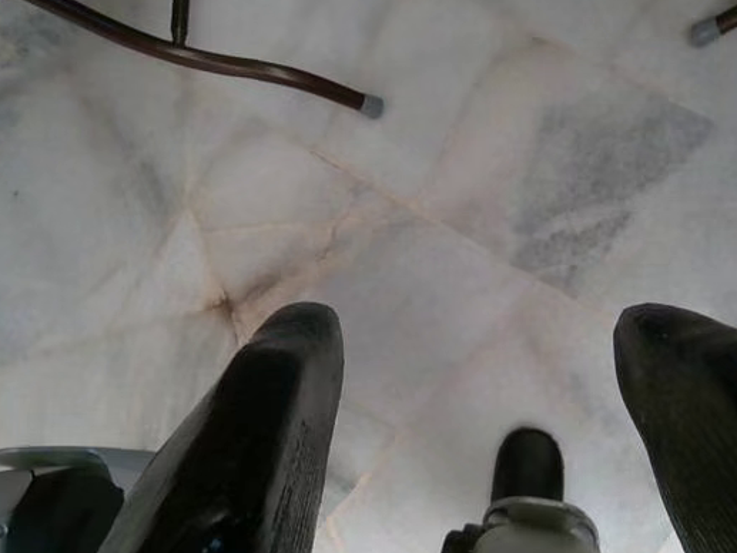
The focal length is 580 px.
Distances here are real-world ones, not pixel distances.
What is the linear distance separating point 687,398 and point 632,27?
27.80 inches

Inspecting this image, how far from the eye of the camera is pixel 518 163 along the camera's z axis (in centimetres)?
66.2

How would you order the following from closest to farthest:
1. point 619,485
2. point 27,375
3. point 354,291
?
point 619,485
point 354,291
point 27,375

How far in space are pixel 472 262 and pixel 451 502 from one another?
26.8 cm

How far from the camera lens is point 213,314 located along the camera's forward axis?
730 mm

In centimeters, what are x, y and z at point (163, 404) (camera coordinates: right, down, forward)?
(-25.5, 16.0, 72.8)

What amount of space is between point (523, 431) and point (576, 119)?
35.9 cm

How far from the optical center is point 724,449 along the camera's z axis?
0.066m

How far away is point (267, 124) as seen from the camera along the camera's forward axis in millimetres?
752

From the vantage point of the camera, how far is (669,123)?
627 millimetres

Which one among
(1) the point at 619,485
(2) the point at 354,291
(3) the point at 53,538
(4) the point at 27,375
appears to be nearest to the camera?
(3) the point at 53,538

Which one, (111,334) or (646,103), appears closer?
(646,103)

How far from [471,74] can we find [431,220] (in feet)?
0.609

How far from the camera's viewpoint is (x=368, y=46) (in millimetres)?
733

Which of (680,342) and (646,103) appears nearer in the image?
(680,342)

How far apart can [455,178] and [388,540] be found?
42.0 centimetres

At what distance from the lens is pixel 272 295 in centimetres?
71.3

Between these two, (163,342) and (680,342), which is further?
(163,342)

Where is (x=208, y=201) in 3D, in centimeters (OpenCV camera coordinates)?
(-20.6, -9.7, 75.8)

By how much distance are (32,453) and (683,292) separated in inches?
23.80

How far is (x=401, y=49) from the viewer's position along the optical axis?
0.721 metres

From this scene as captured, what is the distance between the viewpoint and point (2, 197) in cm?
87.2

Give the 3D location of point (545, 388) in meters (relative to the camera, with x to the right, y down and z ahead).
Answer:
(0.194, 0.123, 0.618)
